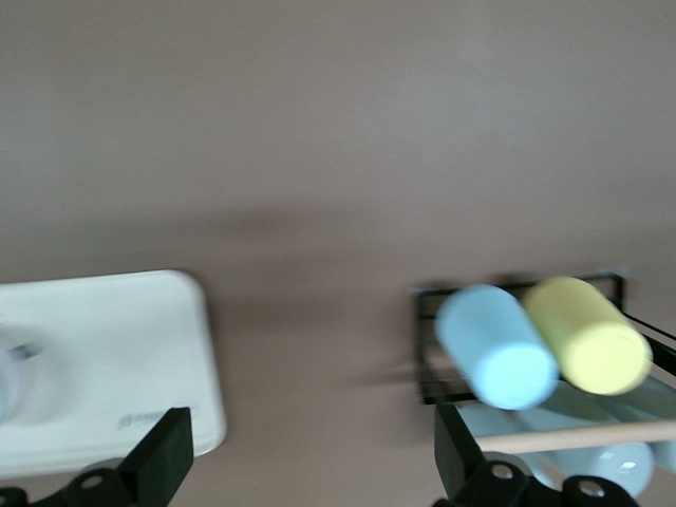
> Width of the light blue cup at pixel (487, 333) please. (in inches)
2.7
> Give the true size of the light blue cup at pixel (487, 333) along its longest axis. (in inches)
4.5
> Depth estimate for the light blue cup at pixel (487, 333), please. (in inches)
12.5
